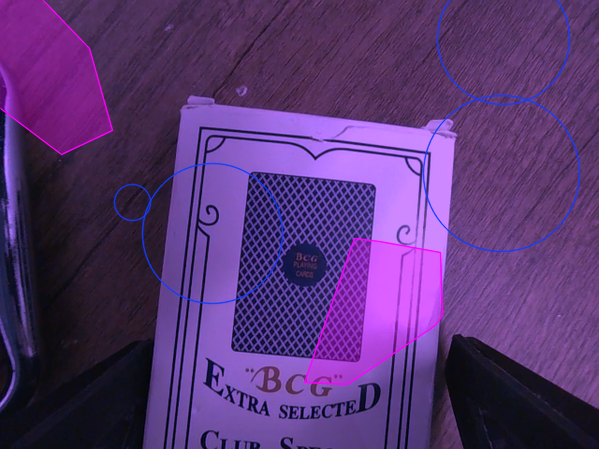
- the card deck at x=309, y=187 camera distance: 83mm
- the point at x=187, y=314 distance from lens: 81mm
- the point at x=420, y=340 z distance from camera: 84mm
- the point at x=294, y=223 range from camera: 82mm
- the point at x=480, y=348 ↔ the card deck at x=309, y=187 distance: 53mm
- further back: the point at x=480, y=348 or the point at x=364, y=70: the point at x=364, y=70
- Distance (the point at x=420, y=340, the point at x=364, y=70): 74mm
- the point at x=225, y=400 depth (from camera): 80mm
